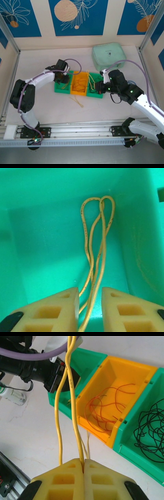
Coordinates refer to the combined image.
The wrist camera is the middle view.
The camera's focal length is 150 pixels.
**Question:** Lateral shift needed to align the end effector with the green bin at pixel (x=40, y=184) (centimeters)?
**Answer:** 3.0 centimeters left

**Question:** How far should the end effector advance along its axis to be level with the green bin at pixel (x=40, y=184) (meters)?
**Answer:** Roughly 0.029 meters

